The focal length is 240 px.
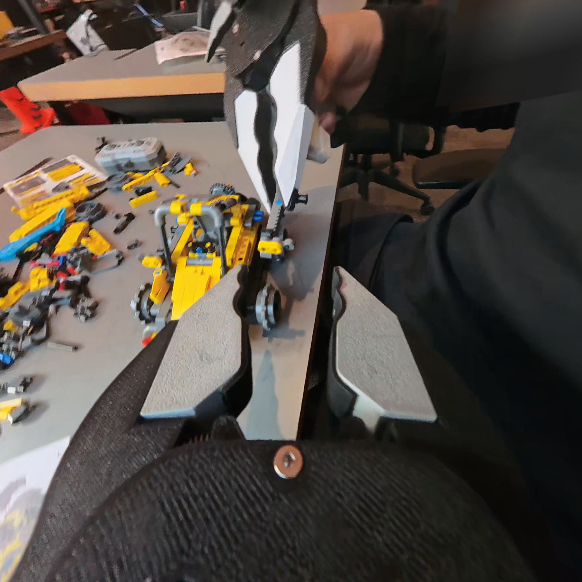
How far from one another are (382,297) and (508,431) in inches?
5.55

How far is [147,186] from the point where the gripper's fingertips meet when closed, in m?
0.358

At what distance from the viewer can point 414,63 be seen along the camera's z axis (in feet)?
0.766

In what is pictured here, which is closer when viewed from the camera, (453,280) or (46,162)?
(453,280)

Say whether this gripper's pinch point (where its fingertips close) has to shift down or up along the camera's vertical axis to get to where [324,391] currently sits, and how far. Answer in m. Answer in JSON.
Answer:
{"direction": "down", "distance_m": 0.097}

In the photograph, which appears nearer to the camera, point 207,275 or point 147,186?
point 207,275

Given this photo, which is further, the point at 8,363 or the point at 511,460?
the point at 8,363

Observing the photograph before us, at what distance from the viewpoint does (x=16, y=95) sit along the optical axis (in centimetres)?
219.1

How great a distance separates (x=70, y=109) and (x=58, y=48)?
51.0 centimetres

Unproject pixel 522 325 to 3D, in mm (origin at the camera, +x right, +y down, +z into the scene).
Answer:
(133, 20, 140)

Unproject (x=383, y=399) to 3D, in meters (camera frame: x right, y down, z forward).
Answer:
(0.025, 0.029, 0.066)

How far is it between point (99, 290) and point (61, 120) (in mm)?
2585

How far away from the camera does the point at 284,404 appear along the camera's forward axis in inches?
7.35

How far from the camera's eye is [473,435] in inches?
2.27

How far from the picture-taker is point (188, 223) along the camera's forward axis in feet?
0.752

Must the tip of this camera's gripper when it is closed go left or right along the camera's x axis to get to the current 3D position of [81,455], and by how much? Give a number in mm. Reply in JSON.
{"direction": "left", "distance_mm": 46}

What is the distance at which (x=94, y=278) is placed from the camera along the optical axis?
28.5 centimetres

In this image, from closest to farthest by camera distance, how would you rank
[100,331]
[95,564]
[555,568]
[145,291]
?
[95,564] → [555,568] → [145,291] → [100,331]

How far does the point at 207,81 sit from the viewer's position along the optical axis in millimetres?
472

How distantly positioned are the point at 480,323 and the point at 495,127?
28.5 centimetres

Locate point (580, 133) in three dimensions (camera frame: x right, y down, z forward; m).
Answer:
(0.145, -0.079, 0.123)

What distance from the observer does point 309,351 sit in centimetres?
21.1

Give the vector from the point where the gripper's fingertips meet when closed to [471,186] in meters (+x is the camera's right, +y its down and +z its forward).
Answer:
(0.173, -0.085, 0.082)

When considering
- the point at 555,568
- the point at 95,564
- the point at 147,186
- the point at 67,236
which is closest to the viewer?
the point at 95,564

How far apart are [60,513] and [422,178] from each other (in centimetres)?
50.4

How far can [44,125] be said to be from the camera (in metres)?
2.394

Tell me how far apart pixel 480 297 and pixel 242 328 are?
0.539ft
